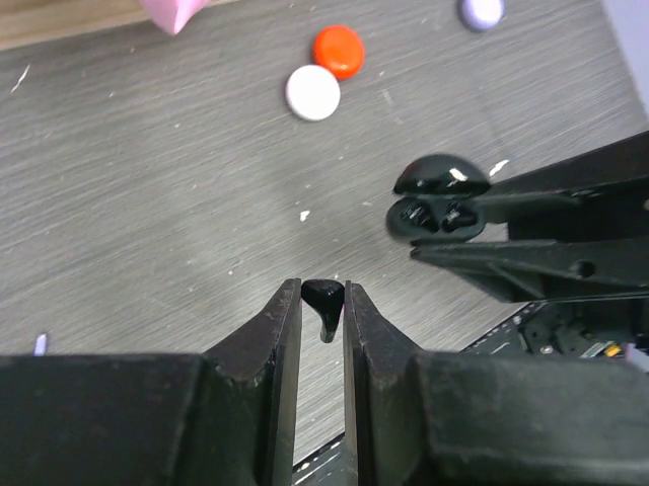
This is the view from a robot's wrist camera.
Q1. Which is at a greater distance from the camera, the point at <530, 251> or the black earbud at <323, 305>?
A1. The point at <530, 251>.

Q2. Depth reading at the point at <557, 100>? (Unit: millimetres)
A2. 484 mm.

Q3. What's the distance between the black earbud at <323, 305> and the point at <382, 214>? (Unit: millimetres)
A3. 260 mm.

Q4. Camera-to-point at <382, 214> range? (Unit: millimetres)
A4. 388 mm.

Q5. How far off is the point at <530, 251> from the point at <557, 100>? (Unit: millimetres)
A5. 389 mm.

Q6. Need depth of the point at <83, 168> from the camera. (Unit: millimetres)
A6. 304 mm.

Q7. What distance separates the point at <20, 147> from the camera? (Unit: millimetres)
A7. 291 mm.

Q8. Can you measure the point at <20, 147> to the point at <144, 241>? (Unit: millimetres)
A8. 110 mm.

